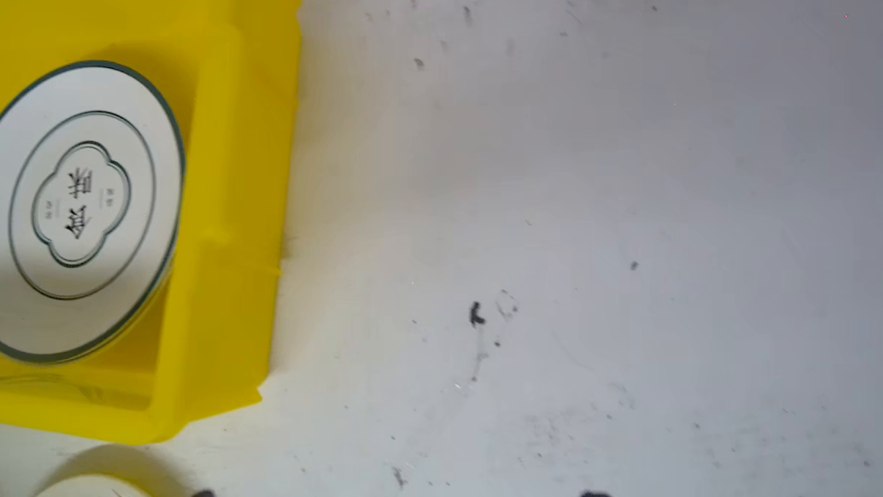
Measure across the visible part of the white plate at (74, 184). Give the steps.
Actual size: about 17.8 cm
Edges: (50, 362), (85, 62)
Size in the image = sqrt((85 - 50)^2 + (362 - 62)^2) = 302 px
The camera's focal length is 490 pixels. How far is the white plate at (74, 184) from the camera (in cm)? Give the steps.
Depth = focal length * actual size / size in the image = 490 * 17.8 / 302 = 28.9 cm
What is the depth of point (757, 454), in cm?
22.2
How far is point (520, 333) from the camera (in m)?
0.256
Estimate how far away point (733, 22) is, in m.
0.259
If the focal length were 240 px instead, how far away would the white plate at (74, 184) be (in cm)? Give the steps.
Depth = focal length * actual size / size in the image = 240 * 17.8 / 302 = 14.1 cm
